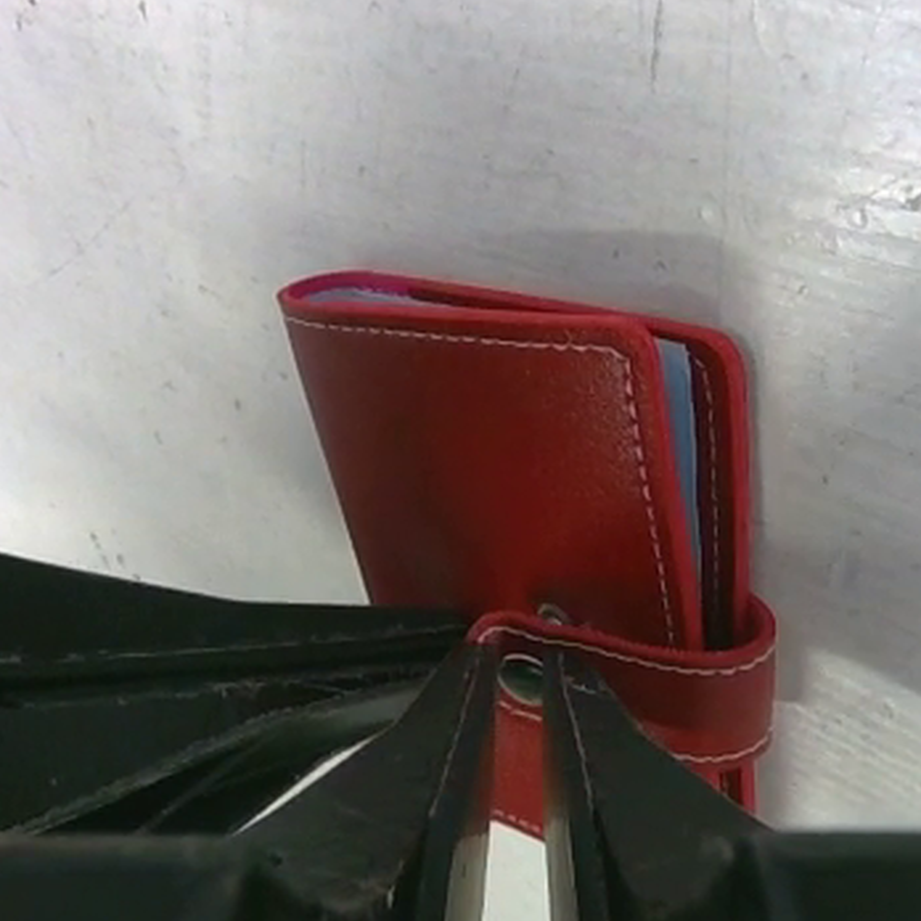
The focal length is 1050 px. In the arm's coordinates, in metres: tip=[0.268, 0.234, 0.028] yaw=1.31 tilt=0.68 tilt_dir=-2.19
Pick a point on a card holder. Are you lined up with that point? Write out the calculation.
Card holder: at (538, 459)
Going straight down, the gripper lands at: (569, 619)
Gap right in the image ~ -0.006 m
Gap up in the image ~ 0.026 m
Image right, in the arm's axes = (cos(yaw), sin(yaw)) = (cos(1.31), sin(1.31)) = (0.258, 0.966)
Image up, in the arm's axes = (-sin(yaw), cos(yaw)) = (-0.966, 0.258)
Move = gap right * image right + gap up * image up = -0.006 * (0.258, 0.966) + 0.026 * (-0.966, 0.258) = (-0.027, 0.001) m
New position = tip + move = (0.268, 0.234) + (-0.027, 0.001) = (0.241, 0.235) m
Distance to move = sqrt((-0.027)**2 + 0.001**2) = 0.027 m
Lined up (within 0.02 m)? 0.027 >= 0.02, so no
